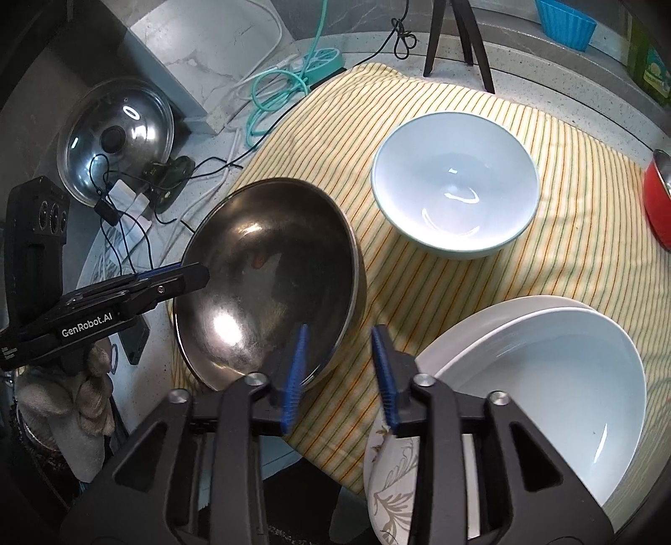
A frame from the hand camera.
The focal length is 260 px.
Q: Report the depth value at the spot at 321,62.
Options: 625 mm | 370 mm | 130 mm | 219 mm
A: 370 mm
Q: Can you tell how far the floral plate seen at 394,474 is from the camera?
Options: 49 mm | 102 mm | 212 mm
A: 102 mm
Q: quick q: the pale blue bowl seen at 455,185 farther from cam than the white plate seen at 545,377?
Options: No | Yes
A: Yes
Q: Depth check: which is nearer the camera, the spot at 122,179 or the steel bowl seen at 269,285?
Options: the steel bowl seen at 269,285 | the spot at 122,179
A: the steel bowl seen at 269,285
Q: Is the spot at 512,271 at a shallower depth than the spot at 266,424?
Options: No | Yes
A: No
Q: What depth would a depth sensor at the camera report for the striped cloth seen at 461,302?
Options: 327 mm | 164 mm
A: 164 mm
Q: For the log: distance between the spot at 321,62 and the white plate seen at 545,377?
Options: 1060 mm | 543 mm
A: 543 mm
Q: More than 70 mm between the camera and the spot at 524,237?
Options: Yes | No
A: Yes
